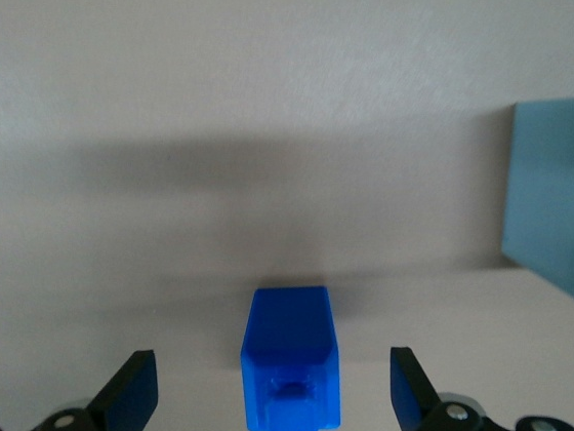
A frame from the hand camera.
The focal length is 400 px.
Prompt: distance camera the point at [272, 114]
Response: 22.5 centimetres

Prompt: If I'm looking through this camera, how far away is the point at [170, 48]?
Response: 21.8 centimetres

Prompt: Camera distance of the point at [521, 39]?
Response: 21.1 centimetres

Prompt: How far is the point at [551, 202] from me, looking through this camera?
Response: 18.8 centimetres

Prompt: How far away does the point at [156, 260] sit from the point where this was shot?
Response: 24.8 centimetres

